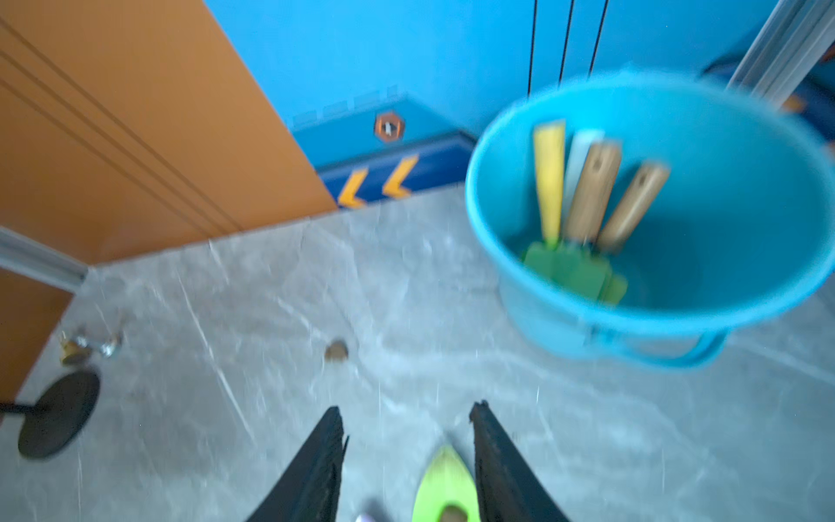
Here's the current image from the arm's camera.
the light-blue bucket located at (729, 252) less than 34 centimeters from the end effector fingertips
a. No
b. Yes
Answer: b
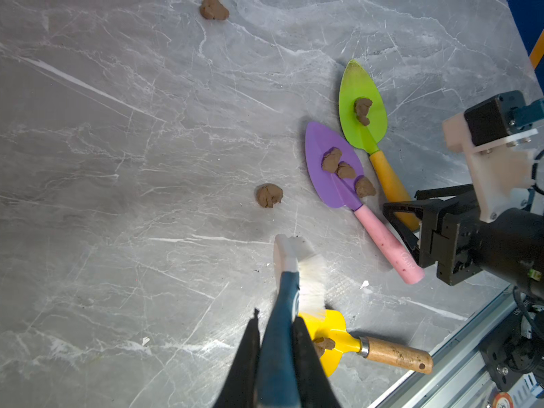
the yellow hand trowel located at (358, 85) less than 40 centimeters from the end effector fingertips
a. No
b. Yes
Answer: b
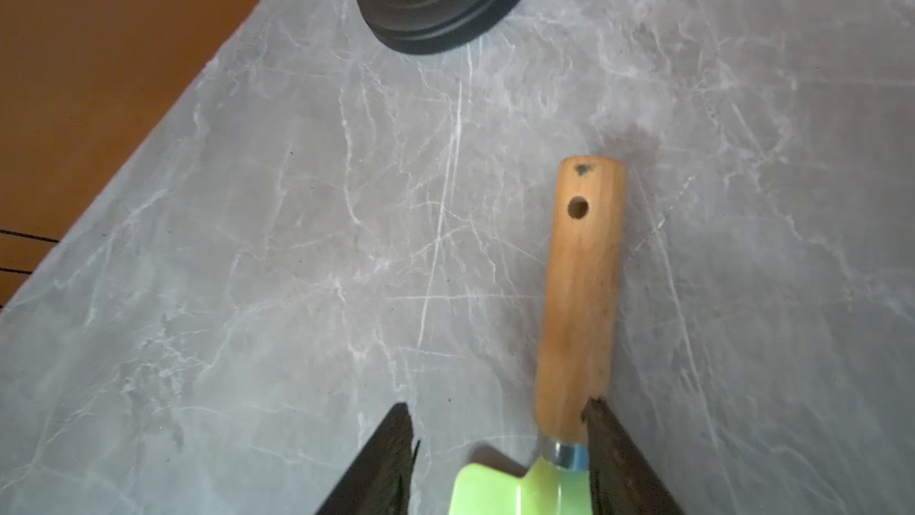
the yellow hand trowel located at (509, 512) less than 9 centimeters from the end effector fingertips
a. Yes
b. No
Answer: a
